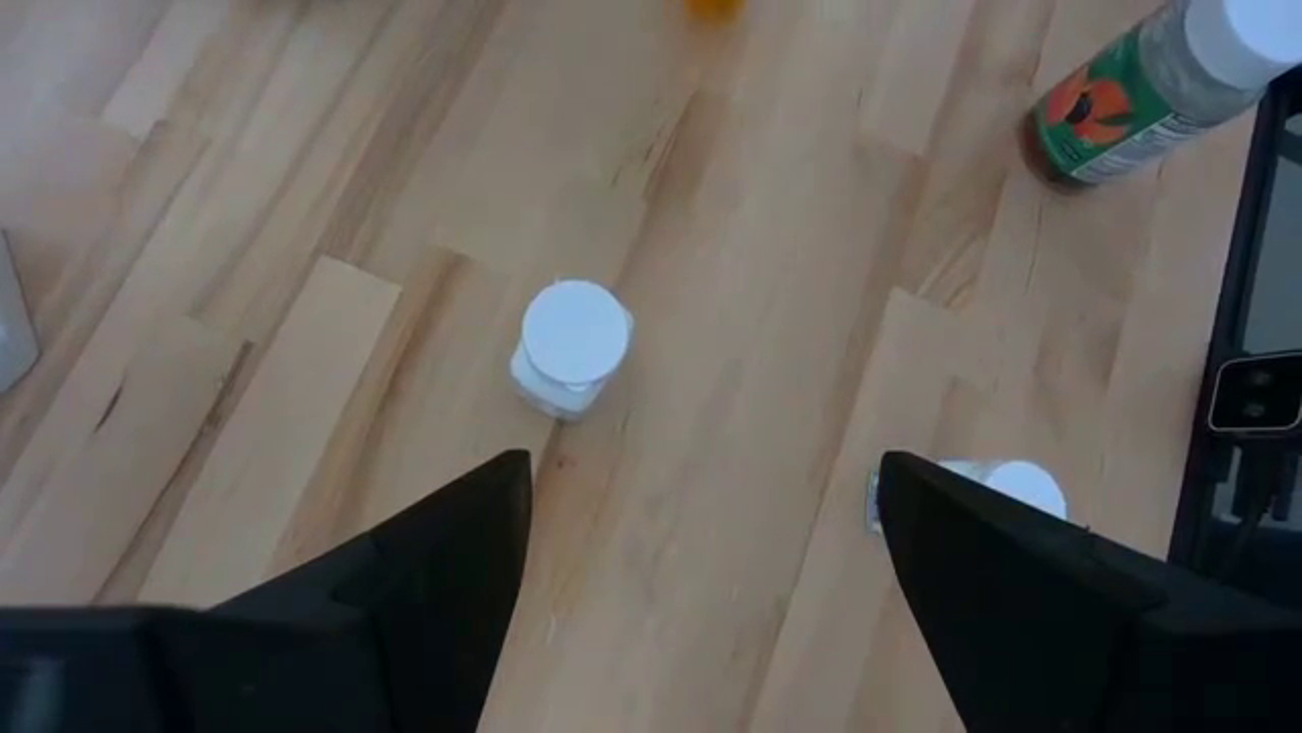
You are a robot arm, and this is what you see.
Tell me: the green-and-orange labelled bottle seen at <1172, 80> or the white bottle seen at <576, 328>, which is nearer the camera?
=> the white bottle
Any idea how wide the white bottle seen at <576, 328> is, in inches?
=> 1.5 in
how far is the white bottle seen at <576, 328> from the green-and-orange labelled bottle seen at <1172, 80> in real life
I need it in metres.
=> 0.297 m
